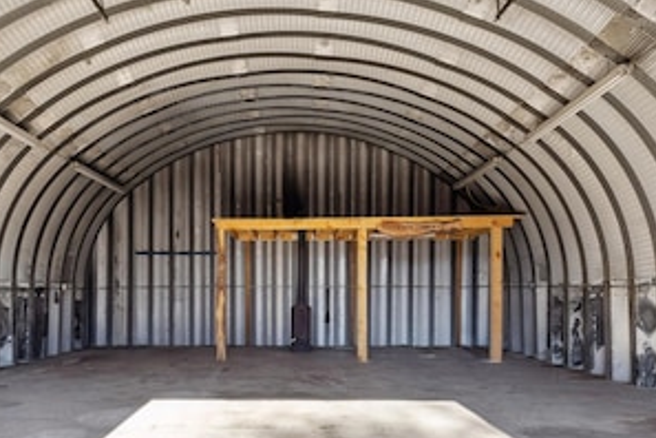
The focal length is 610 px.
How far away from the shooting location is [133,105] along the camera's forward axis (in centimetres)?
1406

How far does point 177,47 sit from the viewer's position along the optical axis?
1210 cm

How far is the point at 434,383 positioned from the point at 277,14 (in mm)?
7281

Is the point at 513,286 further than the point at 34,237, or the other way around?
the point at 513,286

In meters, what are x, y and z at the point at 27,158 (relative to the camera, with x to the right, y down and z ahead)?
(-6.50, -1.26, 12.88)

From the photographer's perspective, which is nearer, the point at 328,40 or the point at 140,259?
the point at 328,40

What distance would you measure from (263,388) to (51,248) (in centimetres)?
856

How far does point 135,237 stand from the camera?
19.1m

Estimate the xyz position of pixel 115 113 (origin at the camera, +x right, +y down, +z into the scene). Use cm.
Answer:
(-487, -231, 1394)

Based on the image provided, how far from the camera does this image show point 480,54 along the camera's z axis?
11.4 metres

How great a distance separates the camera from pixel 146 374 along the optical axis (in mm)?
12315

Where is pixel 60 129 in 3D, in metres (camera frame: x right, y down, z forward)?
(-5.69, -1.84, 12.82)

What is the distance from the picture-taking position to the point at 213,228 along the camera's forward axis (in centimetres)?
1919

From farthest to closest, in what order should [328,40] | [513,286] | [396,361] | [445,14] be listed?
[513,286] → [396,361] → [328,40] → [445,14]

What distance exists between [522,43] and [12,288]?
11981 mm

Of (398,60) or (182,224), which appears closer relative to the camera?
(398,60)

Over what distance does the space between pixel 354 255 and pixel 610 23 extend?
11.2 meters

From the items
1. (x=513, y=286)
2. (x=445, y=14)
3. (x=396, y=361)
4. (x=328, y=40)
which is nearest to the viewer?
(x=445, y=14)

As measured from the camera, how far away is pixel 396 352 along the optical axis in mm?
17192

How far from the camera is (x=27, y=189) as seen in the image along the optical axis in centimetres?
1371

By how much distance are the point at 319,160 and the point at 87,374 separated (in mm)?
10031

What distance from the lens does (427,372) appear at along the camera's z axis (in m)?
13.0

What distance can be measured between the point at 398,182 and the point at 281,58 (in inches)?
283
